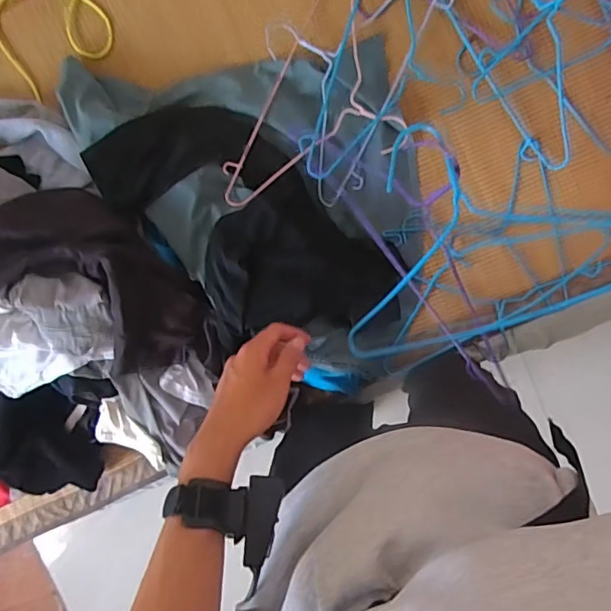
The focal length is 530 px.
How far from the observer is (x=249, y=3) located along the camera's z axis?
2.902 ft

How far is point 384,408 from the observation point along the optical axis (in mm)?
1212

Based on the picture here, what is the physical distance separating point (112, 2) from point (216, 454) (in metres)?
0.844

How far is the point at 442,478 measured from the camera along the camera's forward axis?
0.444 metres

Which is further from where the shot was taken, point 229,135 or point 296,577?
point 229,135

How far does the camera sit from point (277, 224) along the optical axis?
833mm

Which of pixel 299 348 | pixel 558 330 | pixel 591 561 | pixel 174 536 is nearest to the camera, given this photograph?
pixel 591 561

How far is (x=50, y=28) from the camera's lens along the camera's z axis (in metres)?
0.940

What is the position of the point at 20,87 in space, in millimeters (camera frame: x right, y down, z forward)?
(-515, -395, 958)

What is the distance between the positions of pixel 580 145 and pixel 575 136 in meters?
0.016

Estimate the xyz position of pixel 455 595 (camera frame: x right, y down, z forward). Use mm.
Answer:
(78, 150, 274)

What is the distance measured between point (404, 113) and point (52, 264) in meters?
0.619

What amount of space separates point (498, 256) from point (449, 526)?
1.951 ft

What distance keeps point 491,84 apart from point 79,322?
0.755 meters

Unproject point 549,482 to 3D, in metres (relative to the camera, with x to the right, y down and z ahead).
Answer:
(0.199, 0.145, 0.433)

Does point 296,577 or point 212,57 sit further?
point 212,57

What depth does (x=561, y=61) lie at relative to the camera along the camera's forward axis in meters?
0.789

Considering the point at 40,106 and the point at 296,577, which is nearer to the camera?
the point at 296,577

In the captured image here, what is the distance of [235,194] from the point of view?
872 millimetres

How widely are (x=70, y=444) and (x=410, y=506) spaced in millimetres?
774

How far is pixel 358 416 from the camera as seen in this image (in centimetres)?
106.9

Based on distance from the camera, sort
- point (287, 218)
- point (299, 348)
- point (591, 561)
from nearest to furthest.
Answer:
point (591, 561) < point (299, 348) < point (287, 218)

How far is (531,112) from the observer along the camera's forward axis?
85.9 centimetres
